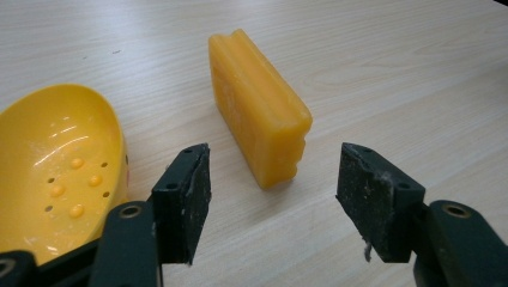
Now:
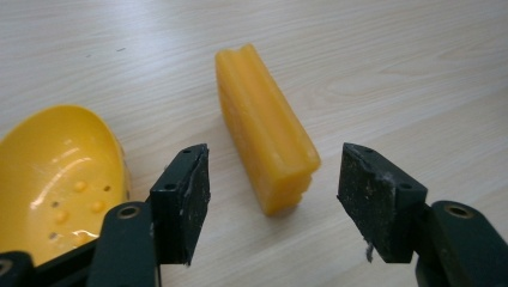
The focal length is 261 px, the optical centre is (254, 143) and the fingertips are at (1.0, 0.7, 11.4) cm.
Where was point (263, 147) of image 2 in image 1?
[257, 108]
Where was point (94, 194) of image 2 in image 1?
[91, 170]
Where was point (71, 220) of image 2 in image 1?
[68, 194]
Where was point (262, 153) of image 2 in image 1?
[257, 114]
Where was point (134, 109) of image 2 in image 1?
[130, 101]
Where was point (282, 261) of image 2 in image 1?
[280, 231]
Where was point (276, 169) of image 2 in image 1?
[269, 125]
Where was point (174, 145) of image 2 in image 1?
[170, 131]
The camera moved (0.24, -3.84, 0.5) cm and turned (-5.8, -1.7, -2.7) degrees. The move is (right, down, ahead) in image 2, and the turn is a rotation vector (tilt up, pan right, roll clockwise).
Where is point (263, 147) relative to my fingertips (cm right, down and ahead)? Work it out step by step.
Match in image 1: (257, 108)
Lens distortion: small
Corrected for the turn = (257, 108) rotated by (5.8, 1.7, 2.7) degrees = (267, 81)
Disparity in y = 81 - 147 = -66 px
Pixels from centre = 81 - 143 = -62 px
Depth = (focal length * move down - pixels from centre * move ahead) / disparity = (261 * (-3.84) - (-62) * 0.5) / (-66) = (-1002.24 - (-31)) / (-66) = -971.24 / (-66) = 14.7 cm
Right of the camera = (x - centre x) * depth / focal length = (263 - 254) * 14.7 / 261 = 0.5 cm
Down from the camera = (y - centre y) * depth / focal length = (147 - 143) * 14.7 / 261 = 0.2 cm
From the fingertips = (right, down, depth) - fingertips = (0.5, 0.2, 14.7) - (1.0, 0.7, 11.4) = (-0.5, -0.5, 3.3) cm
If I closed now, would that point be between the fingertips? no
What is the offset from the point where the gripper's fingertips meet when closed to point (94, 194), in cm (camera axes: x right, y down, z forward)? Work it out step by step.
Match in image 1: (91, 170)
Lens distortion: small
Corrected for the turn = (91, 170) rotated by (5.8, 1.7, 2.7) degrees = (102, 136)
Disparity in y = 136 - 194 = -58 px
Pixels from centre = 136 - 143 = -7 px
Depth = (focal length * move down - pixels from centre * move ahead) / disparity = (261 * (-3.84) - (-7) * 0.5) / (-58) = (-1002.24 - (-3.5)) / (-58) = -998.74 / (-58) = 17.2 cm
Right of the camera ≈ -10.7 cm
Down from the camera ≈ 3.4 cm
From the fingertips = (right, down, depth) - fingertips = (-10.7, 3.4, 17.2) - (1.0, 0.7, 11.4) = (-11.7, 2.7, 5.8) cm
If I closed now, would that point be between the fingertips? no
